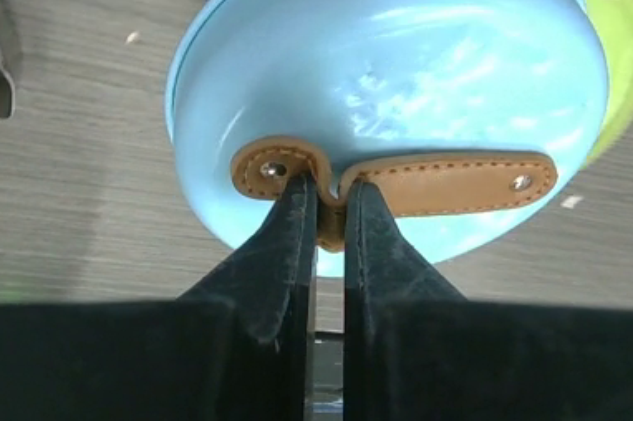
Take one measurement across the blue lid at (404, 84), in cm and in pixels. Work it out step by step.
Real size ≈ 9.9 cm
Endpoints: (171, 67), (606, 99)
Size in the image = √((606 - 171)² + (99 - 67)²) = 436 px
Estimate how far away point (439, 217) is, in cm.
16.5
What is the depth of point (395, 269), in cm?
9.2
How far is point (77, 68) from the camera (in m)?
0.240
